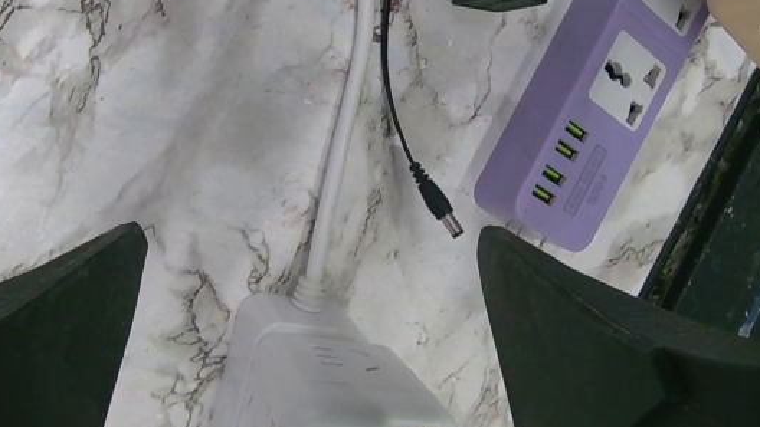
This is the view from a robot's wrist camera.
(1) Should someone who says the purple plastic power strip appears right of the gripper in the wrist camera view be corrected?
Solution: No.
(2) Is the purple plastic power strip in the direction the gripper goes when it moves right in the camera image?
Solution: Yes.
